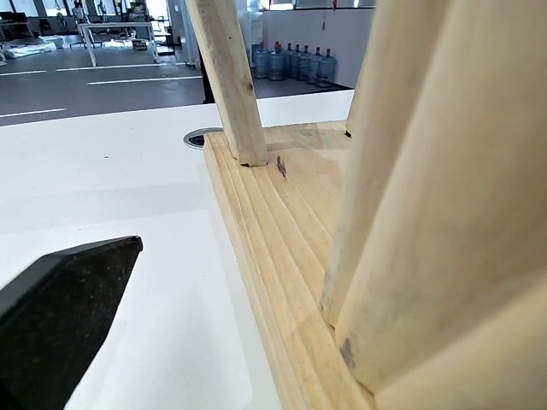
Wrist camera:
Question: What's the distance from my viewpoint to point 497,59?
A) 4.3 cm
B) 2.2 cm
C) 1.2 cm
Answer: A

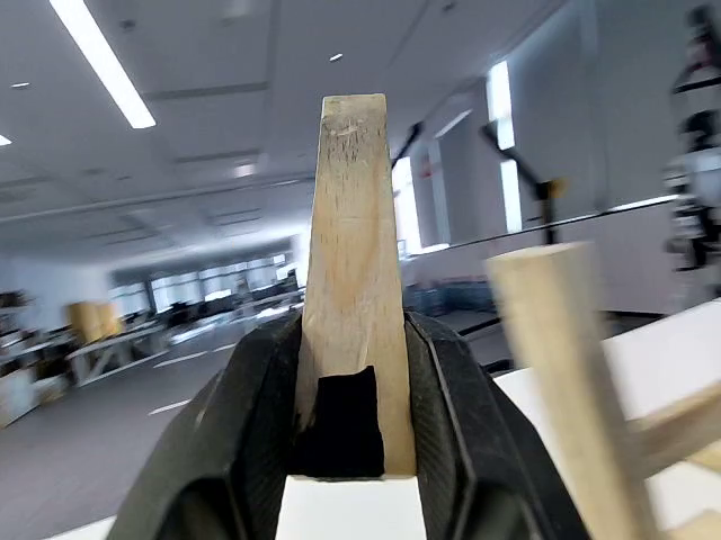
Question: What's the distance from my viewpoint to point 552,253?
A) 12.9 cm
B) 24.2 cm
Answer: A

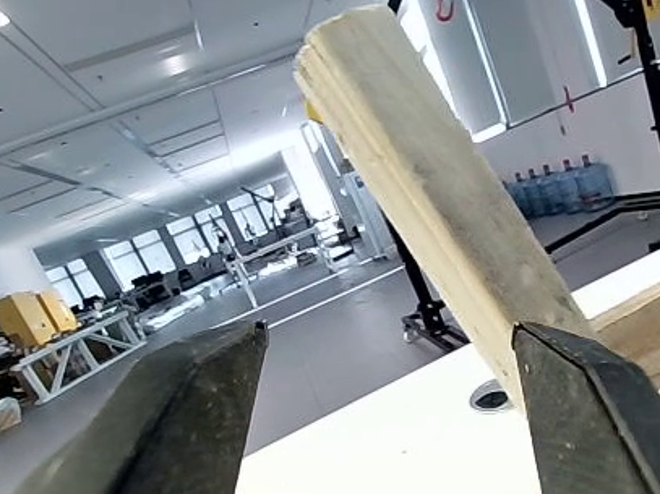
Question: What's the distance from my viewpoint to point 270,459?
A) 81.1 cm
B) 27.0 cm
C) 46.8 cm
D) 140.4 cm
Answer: C

